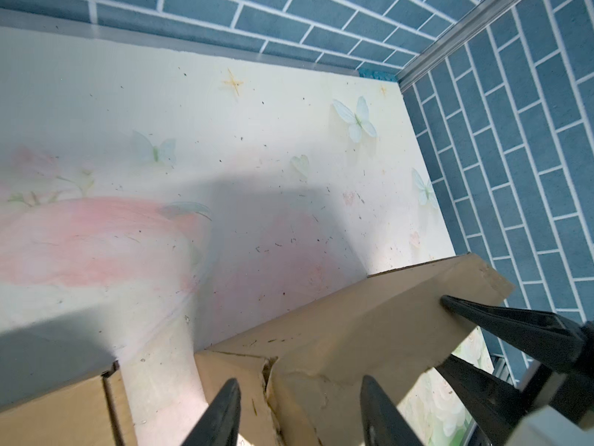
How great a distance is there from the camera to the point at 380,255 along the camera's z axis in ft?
1.471

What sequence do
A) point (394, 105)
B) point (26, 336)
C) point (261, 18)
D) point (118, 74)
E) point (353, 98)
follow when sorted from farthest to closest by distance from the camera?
1. point (394, 105)
2. point (353, 98)
3. point (261, 18)
4. point (118, 74)
5. point (26, 336)

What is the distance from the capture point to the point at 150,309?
9.25 inches

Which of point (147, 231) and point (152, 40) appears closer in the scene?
point (147, 231)

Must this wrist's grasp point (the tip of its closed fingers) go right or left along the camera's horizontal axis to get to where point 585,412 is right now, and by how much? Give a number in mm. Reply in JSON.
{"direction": "right", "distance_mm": 168}

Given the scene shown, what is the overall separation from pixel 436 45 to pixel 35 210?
0.760m

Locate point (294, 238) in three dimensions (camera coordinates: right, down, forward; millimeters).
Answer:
(-3, 22, 351)

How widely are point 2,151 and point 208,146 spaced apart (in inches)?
6.67

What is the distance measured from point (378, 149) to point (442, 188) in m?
0.279

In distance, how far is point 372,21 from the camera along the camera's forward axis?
45.9 cm

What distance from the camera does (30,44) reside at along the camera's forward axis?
0.241 meters

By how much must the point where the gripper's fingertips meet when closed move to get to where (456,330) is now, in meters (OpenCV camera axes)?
(0.126, 0.021, 0.100)

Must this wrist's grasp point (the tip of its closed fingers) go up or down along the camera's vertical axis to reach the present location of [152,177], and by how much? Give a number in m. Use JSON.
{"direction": "up", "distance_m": 0.102}

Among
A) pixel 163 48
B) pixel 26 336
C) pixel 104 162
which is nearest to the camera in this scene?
pixel 26 336

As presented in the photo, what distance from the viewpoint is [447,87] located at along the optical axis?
62.9cm

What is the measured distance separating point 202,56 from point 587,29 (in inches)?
25.22

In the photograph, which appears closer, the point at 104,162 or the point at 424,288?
the point at 424,288

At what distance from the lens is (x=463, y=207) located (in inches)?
25.45

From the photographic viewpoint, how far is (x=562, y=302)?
53.2cm

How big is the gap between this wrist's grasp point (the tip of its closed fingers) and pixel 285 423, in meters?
0.051

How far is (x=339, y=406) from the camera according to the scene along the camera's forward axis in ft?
0.392

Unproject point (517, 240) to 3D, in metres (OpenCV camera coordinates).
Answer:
(0.509, 0.039, 0.572)

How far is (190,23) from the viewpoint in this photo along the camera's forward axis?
0.340 metres

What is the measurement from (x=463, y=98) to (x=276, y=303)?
62.8 cm

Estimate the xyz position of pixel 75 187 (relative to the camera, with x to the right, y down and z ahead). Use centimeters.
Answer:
(-20.0, -2.9, 23.0)

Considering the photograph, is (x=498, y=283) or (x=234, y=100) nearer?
(x=498, y=283)

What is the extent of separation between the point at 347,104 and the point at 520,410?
475mm
